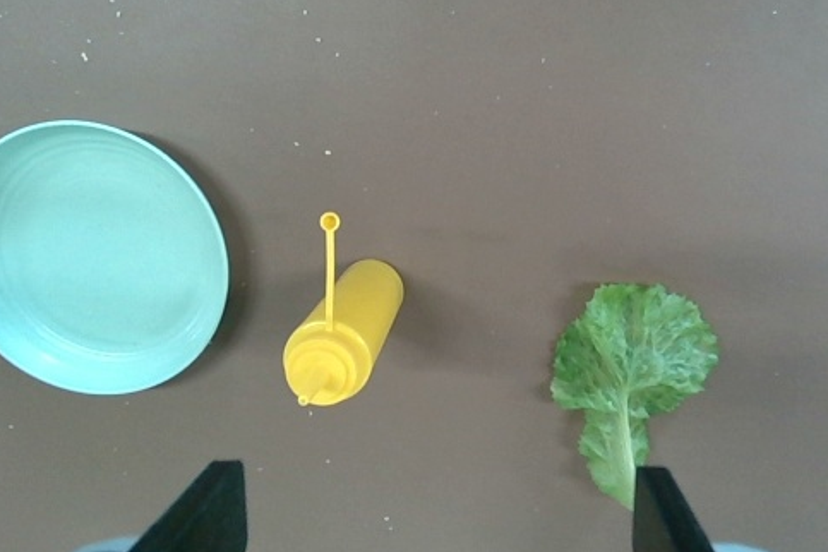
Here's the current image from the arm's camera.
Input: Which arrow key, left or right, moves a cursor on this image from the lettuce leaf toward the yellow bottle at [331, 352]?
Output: left
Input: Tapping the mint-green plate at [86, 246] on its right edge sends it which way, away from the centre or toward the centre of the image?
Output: away from the centre
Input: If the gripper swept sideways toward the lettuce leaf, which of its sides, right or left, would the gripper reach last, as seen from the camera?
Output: right
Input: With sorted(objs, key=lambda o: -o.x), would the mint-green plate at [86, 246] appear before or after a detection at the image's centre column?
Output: after
